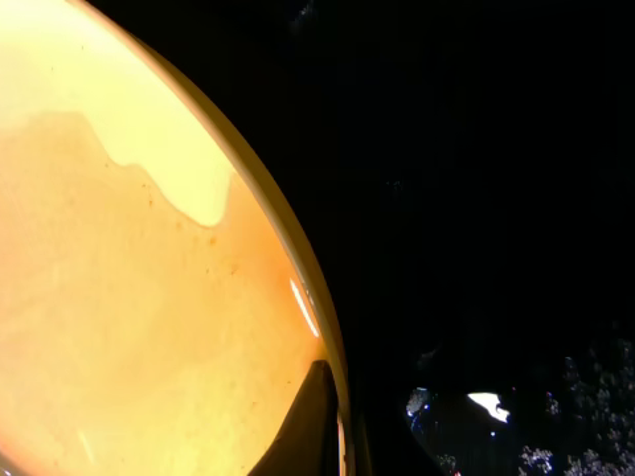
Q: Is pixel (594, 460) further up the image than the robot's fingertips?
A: No.
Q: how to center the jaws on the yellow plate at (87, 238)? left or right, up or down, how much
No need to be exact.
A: Slide 6 cm to the left and 3 cm up.
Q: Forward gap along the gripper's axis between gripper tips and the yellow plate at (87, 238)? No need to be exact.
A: Approx. 3 cm.
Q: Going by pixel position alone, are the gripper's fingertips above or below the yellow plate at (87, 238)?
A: The gripper's fingertips appear below the yellow plate at (87, 238) in the photo.
